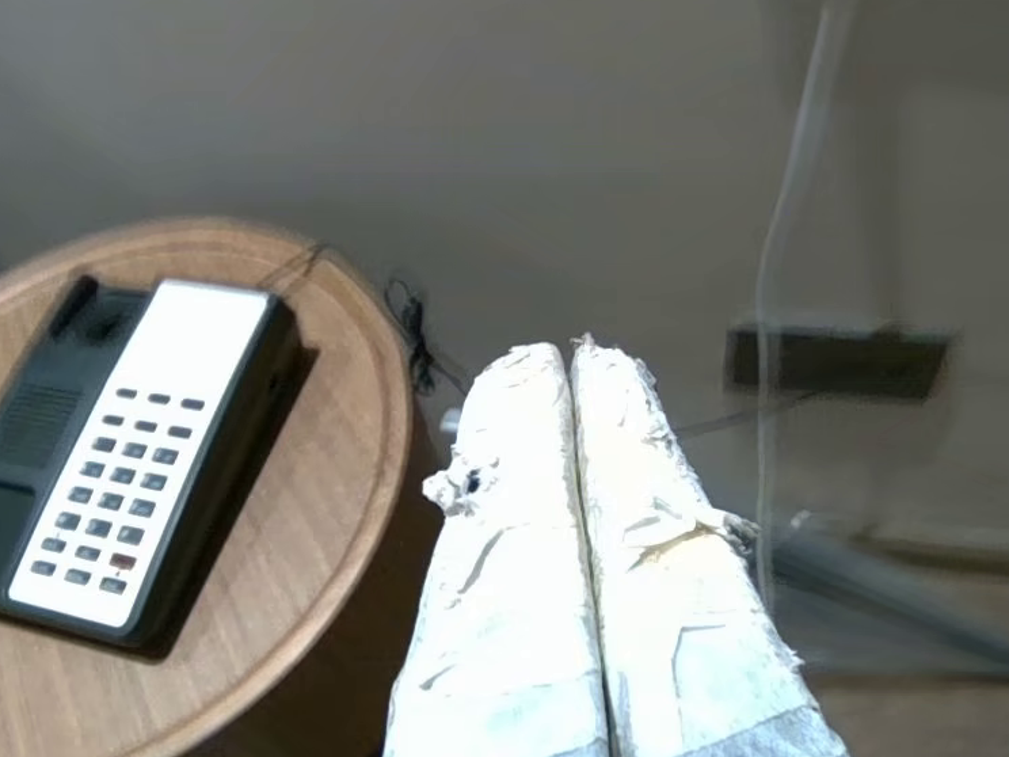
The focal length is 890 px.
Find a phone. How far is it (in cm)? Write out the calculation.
Location: (86, 518)
Edge pixels: (32, 622), (199, 282)
Apparent span = √((199 − 32)² + (622 − 282)²) = 379 px
Physical span ≈ 20.8 cm
Distance = focal length × physical span ÷ apparent span = 890 × 20.8 ÷ 379 = 48.8 cm
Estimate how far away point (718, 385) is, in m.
0.834
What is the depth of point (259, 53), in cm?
62.9
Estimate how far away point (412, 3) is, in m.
0.573
